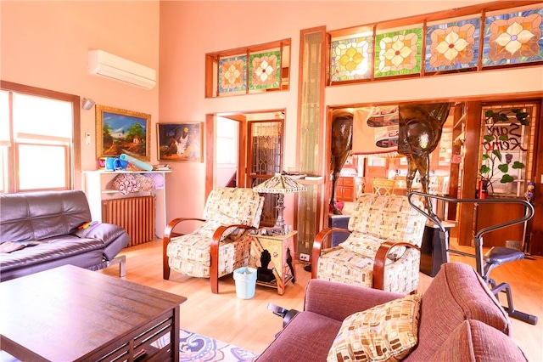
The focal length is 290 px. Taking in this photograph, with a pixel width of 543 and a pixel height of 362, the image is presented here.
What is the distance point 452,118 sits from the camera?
631cm

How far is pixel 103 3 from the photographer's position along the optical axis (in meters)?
4.15

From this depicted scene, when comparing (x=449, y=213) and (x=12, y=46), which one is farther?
(x=449, y=213)

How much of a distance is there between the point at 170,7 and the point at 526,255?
6789 millimetres

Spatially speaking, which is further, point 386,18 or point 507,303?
point 386,18

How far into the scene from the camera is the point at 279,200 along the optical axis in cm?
326

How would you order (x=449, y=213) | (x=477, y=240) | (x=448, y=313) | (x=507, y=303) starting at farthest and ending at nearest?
1. (x=449, y=213)
2. (x=507, y=303)
3. (x=477, y=240)
4. (x=448, y=313)

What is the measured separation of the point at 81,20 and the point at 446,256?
16.0ft

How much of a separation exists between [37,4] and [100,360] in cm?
405

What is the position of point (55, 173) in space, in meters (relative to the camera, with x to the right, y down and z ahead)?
(-2.81, -0.09, 3.82)

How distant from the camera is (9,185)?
3.35 metres

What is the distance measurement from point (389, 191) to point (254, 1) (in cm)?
555

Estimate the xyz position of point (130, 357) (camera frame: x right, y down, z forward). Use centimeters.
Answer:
(-73, 91, 152)

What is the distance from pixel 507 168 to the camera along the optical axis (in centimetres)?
475

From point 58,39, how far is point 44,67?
1.36 ft

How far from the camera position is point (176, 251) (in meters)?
3.10

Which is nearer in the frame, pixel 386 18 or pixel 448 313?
pixel 448 313

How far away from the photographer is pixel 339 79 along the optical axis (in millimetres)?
3768

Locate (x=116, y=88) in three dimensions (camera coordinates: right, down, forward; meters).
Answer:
(-2.32, -1.38, 4.40)

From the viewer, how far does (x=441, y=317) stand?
0.99 metres

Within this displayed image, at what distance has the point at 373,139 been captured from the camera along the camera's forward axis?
13.4 feet

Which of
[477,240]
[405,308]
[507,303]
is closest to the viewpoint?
[405,308]

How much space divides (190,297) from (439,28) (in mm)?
3881
